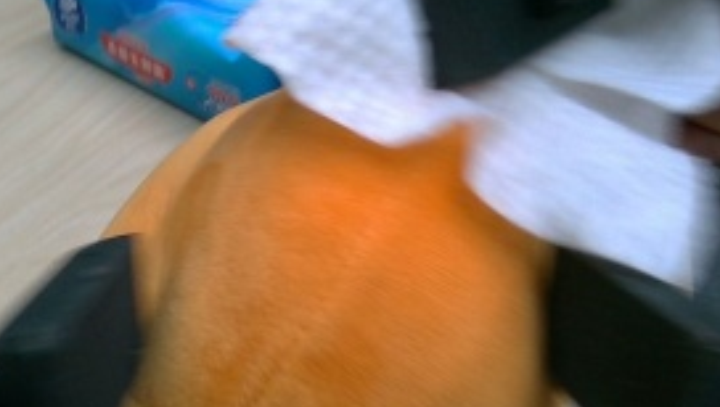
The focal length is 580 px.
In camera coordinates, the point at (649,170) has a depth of 10.5 centimetres.
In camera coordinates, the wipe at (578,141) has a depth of 10.7 centimetres.
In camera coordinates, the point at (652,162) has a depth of 10.5 centimetres.
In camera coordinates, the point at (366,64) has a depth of 9.9 centimetres.
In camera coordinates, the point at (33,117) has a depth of 29.6 centimetres.
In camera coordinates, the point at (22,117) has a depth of 29.5 centimetres.
